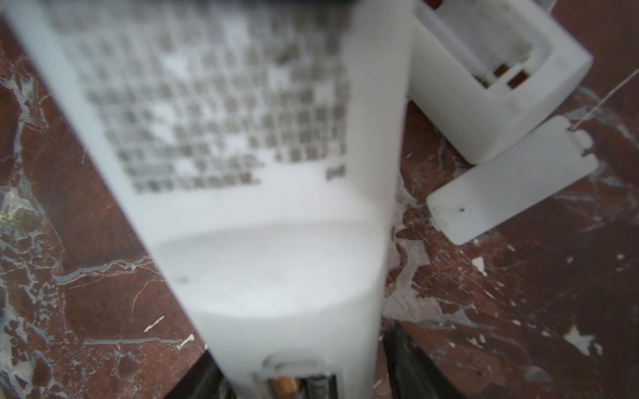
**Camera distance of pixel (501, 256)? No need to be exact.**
0.10 m from the camera.

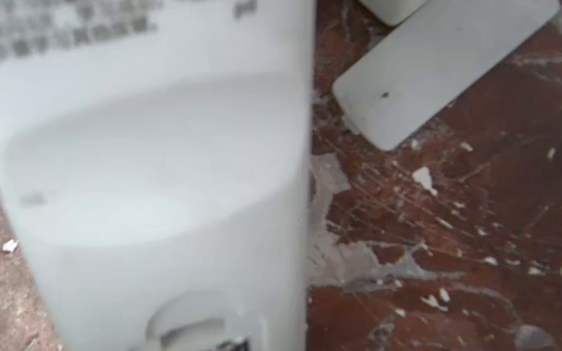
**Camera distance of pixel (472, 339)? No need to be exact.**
0.15 m from the camera.

